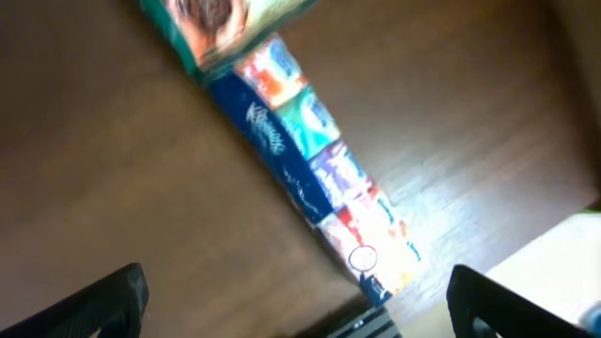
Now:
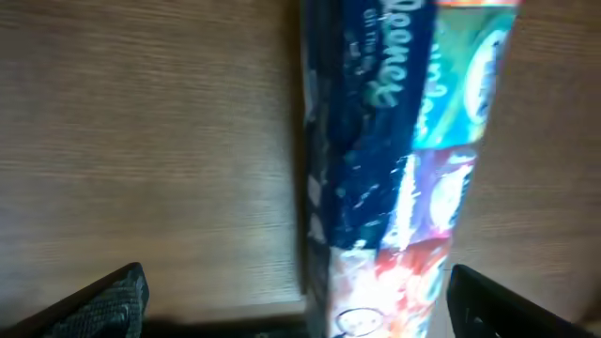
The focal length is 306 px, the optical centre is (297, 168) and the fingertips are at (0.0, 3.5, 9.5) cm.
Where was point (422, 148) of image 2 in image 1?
[311, 157]
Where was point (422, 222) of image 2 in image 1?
[345, 185]
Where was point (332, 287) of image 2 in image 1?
[334, 247]
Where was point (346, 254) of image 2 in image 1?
[323, 223]
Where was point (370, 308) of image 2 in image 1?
[359, 246]
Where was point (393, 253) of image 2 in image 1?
[345, 208]
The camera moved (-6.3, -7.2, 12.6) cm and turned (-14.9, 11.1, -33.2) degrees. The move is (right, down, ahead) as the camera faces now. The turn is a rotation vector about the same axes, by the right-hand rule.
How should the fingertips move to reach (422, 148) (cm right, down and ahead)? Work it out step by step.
In image 1: (311, 157)
Lens distortion: small
Corrected for the turn = (311, 157) rotated by (14.9, -11.1, 33.2) degrees = (281, 71)
Shift in x = 281 - 422 = -141 px
Pixels from centre = 281 - 297 = -16 px
Depth = (focal length × move right - pixels from centre × move ahead) / shift = (306 × (-6.3) - (-16) × 12.6) / (-141) = (-1927.8 - (-201.6)) / (-141) = -1726.2 / (-141) = 12.2 cm
Right of the camera = (x - centre x) × depth / focal length = (422 - 297) × 12.2 / 306 = 5.0 cm
Down from the camera = (y - centre y) × depth / focal length = (148 - 168) × 12.2 / 306 = -0.8 cm
Offset = (right, down, depth) - fingertips = (5.0, -0.8, 12.2) - (0.0, 3.5, 9.5) = (5.0, -4.3, 2.7) cm
Would closing now pinch that exact spot? no
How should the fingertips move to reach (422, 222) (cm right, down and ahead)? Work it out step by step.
In image 1: (345, 185)
Lens distortion: small
Corrected for the turn = (345, 185) rotated by (14.9, -11.1, 33.2) degrees = (294, 116)
Shift in x = 294 - 422 = -128 px
Pixels from centre = 294 - 297 = -3 px
Depth = (focal length × move right - pixels from centre × move ahead) / shift = (306 × (-6.3) - (-3) × 12.6) / (-128) = (-1927.8 - (-37.8)) / (-128) = -1890 / (-128) = 14.8 cm
Right of the camera = (x - centre x) × depth / focal length = (422 - 297) × 14.8 / 306 = 6.0 cm
Down from the camera = (y - centre y) × depth / focal length = (222 - 168) × 14.8 / 306 = 2.6 cm
Offset = (right, down, depth) - fingertips = (6.0, 2.6, 14.8) - (0.0, 3.5, 9.5) = (6.0, -0.9, 5.3) cm
Would closing now pinch that exact spot? no
